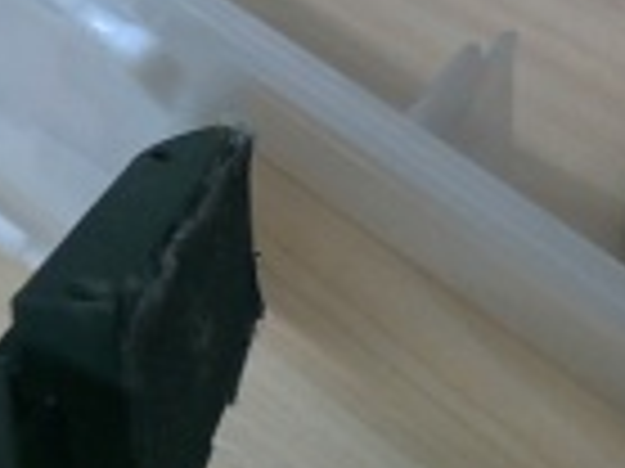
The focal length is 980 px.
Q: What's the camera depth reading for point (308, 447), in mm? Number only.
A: 195
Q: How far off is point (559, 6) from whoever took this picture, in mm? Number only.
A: 205
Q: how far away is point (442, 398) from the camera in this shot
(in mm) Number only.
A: 192
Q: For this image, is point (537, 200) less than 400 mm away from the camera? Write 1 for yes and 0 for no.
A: 1
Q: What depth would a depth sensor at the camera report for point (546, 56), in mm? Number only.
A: 203
